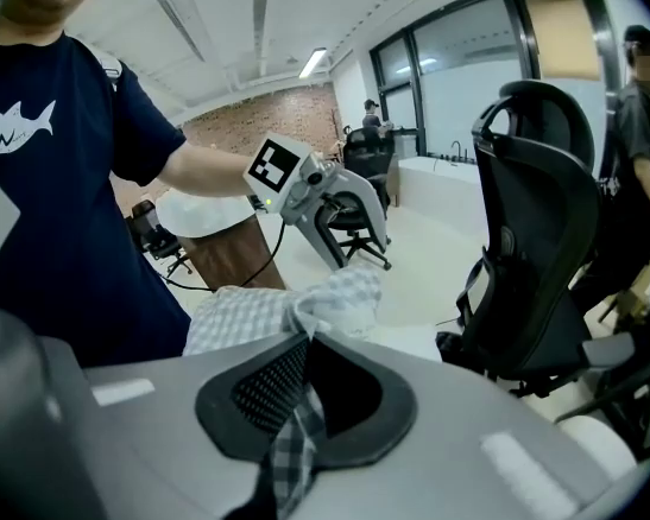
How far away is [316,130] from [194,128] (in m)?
2.888

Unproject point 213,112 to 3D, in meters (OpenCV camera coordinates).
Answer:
(-2.439, -3.243, 2.760)

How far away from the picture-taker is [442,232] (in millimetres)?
1796

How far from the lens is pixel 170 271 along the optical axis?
2088mm

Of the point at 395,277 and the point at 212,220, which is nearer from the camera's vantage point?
the point at 212,220

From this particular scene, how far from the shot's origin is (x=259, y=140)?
344.8cm

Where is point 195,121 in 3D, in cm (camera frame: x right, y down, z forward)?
(-285.1, -304.0, 271.7)

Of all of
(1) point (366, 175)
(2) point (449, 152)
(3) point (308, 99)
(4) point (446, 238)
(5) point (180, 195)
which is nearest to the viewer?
(5) point (180, 195)

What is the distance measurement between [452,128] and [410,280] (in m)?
2.261

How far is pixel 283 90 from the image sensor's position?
3.010 m

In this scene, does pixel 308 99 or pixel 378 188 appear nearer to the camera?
pixel 378 188

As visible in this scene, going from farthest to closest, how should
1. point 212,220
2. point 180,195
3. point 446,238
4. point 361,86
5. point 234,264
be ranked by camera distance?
point 361,86 → point 446,238 → point 234,264 → point 212,220 → point 180,195

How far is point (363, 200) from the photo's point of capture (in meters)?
0.205

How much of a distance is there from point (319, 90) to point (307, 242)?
395.0 cm

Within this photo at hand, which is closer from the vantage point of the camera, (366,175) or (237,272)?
(237,272)

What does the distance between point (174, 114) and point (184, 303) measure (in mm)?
4052

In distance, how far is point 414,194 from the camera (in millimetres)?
2160

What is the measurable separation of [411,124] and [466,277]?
2689 mm

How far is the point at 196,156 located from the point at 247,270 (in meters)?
0.761

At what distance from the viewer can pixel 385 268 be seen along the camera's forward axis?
1541mm

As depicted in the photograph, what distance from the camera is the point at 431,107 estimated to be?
190.8 cm

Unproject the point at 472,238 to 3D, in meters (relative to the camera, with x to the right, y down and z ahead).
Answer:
(1.549, -0.200, 1.602)

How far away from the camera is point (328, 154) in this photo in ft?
13.022
